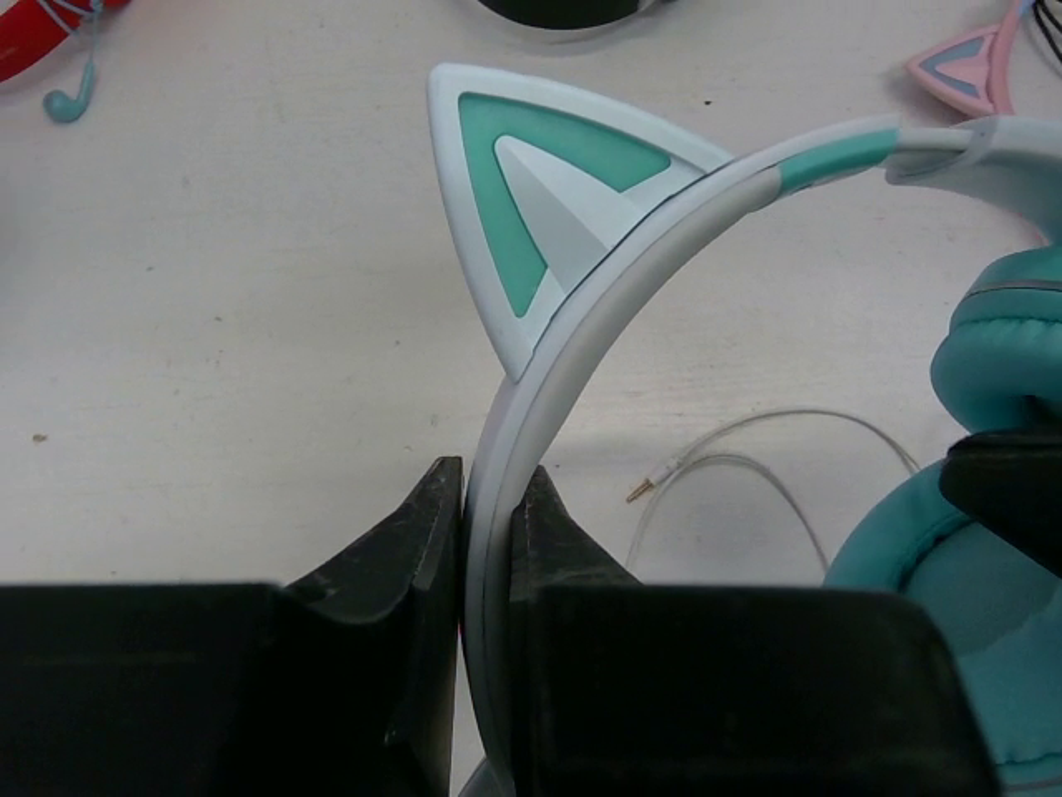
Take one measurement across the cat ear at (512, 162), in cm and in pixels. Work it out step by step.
Real size: about 3.9 cm
Edge pixels: (430, 82), (606, 253)
Apparent size = sqrt((606 - 430)^2 + (253 - 82)^2) = 245 px
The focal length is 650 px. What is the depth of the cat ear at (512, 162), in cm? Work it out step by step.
Depth = focal length * real size / apparent size = 650 * 3.9 / 245 = 10.3 cm
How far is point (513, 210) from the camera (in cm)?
10.8
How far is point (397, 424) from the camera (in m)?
0.33
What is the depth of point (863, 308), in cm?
34.6
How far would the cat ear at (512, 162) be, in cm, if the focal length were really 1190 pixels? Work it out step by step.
Depth = focal length * real size / apparent size = 1190 * 3.9 / 245 = 18.9 cm
